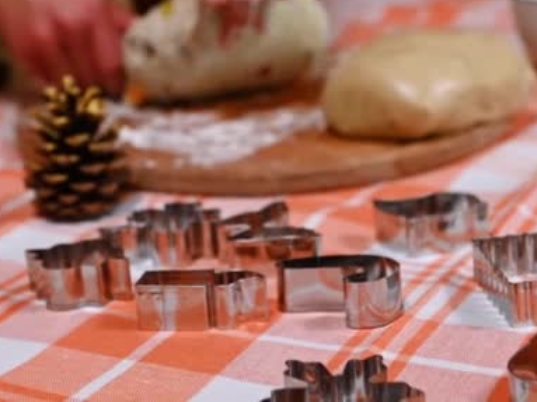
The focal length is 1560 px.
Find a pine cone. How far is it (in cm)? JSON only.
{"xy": [73, 156], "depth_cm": 78.7}
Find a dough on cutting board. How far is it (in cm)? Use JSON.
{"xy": [428, 83], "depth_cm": 84.3}
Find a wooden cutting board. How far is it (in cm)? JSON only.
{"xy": [297, 154], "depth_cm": 84.2}
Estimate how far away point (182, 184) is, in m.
0.825
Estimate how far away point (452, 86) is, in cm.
84.4
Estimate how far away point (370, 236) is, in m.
0.748
